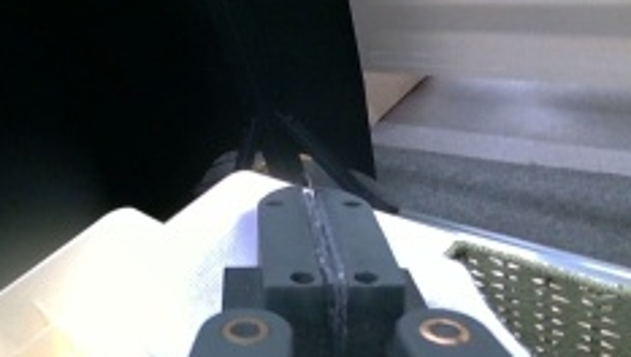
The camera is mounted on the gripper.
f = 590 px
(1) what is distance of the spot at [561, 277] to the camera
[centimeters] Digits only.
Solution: 33.0
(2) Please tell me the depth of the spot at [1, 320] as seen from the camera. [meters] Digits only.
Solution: 0.531
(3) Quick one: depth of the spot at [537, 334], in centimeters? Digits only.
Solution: 36.8
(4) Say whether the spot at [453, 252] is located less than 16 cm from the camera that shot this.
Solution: no
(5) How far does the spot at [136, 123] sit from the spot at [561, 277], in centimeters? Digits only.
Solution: 140.2
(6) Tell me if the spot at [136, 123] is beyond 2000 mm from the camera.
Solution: no
